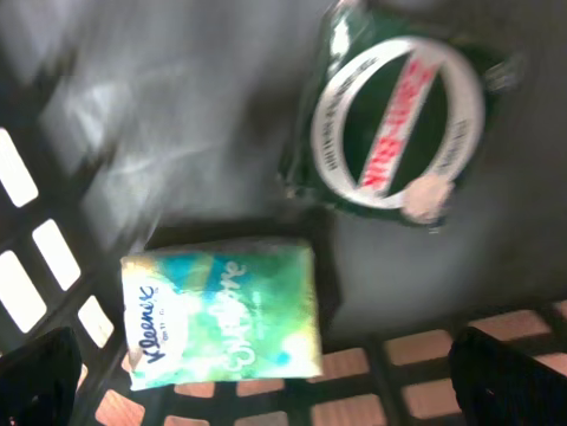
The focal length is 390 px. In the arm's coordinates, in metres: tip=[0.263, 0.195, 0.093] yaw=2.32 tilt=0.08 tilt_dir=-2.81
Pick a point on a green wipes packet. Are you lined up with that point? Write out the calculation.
Green wipes packet: pixel (220, 303)
Where the gripper would land: (254, 255)
Error right in the picture ≈ -0.012 m
Error up in the picture ≈ -0.016 m
Picture right, in the arm's axes = (cos(yaw), sin(yaw)) = (cos(2.32), sin(2.32)) = (-0.681, 0.732)
Picture up, in the arm's axes = (-sin(yaw), cos(yaw)) = (-0.732, -0.681)
Move = error right × picture right + error up × picture up = -0.012 × (-0.681, 0.732) + (-0.016) × (-0.732, -0.681) = (0.020, 0.002) m
Target = tip + move = (0.263, 0.195) + (0.020, 0.002) = (0.283, 0.197) m
Length of the move = √(0.020² + 0.002²) = 0.02010 m
Lined up (within 0.02 m)? 0.02010 ≥ 0.02, so no
